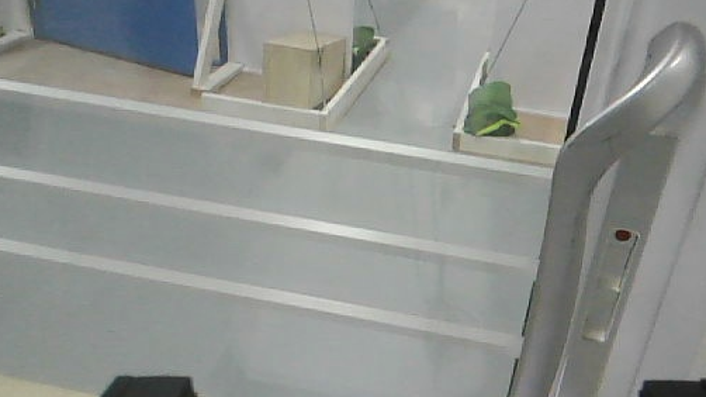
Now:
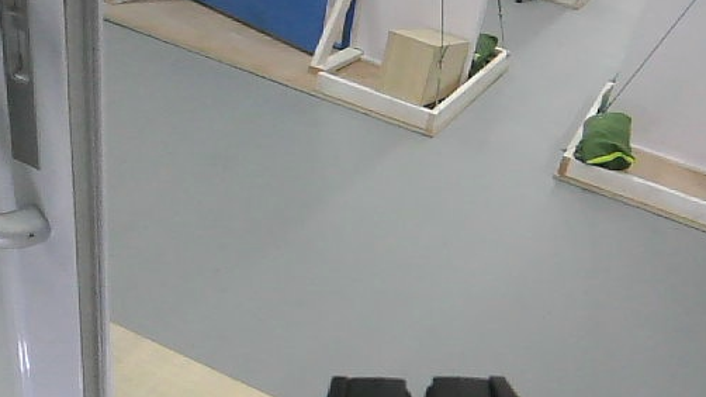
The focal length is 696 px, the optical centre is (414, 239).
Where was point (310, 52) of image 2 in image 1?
[189, 75]
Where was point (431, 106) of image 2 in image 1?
[319, 107]
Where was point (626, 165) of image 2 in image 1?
[512, 130]
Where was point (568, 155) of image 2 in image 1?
[458, 131]
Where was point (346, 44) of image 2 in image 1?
[225, 59]
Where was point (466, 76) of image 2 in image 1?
[349, 71]
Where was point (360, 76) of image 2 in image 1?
[245, 89]
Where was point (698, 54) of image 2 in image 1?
[558, 14]
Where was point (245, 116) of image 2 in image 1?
[135, 151]
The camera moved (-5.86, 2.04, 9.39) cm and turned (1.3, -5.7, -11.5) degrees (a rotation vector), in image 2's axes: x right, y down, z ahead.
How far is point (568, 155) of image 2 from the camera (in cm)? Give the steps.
In image 1: (458, 131)
Lens distortion: small
With the camera's turn undone = (458, 131) rotated by (-1.3, 5.7, 11.5) degrees = (547, 164)
Parallax in x = 547 - 568 = -21 px
Pixels from centre = 547 - 414 = 133 px
Depth = (focal length * move right - pixels from centre * move ahead) / parallax = (696 * (-5.86) - 133 * 9.39) / (-21) = (-4078.56 - 1248.87) / (-21) = -5327.43 / (-21) = 253.7 cm
